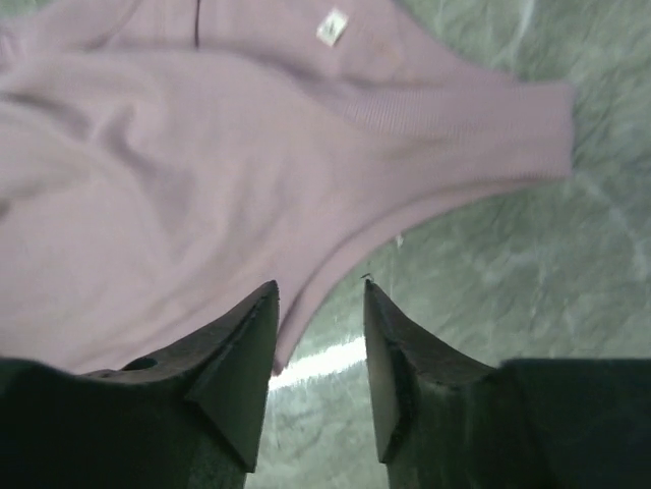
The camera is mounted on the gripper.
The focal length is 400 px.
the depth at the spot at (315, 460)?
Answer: It's roughly 251 mm from the lens.
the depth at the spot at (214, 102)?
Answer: It's roughly 236 mm from the lens.
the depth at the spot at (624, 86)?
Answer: It's roughly 189 mm from the lens.
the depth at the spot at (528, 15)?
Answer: It's roughly 194 mm from the lens.
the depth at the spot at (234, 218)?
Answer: It's roughly 242 mm from the lens.
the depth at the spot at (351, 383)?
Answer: It's roughly 239 mm from the lens.
